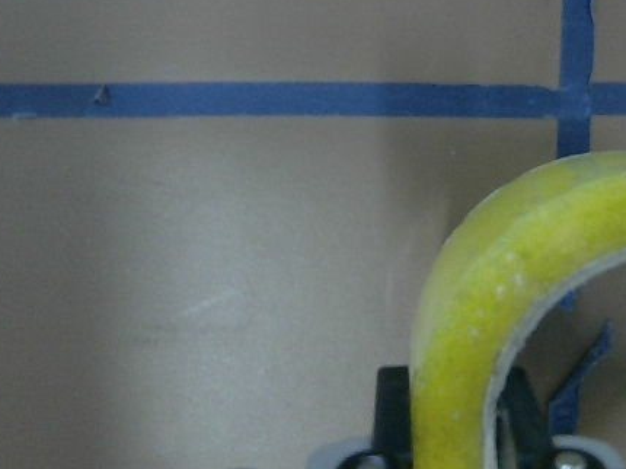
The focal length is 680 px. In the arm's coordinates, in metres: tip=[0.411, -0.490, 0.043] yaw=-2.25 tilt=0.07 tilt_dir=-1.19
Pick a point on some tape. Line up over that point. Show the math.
Tape: pixel (590, 213)
Spot straight below the gripper: (450, 412)
Error right in the image ≈ 0.026 m
Error up in the image ≈ 0.049 m
Image right, in the arm's axes = (cos(yaw), sin(yaw)) = (cos(-2.25), sin(-2.25)) = (-0.628, -0.778)
Image up, in the arm's axes = (-sin(yaw), cos(yaw)) = (0.778, -0.628)
Move = error right * image right + error up * image up = 0.026 * (-0.628, -0.778) + 0.049 * (0.778, -0.628) = (0.022, -0.051) m
Goal = tip + move = (0.411, -0.490) + (0.022, -0.051) = (0.433, -0.541) m
Distance to move = sqrt(0.022^2 + (-0.051)^2) = 0.056 m
Lined up before moving (within 0.02 m)? 0.056 >= 0.02, so no
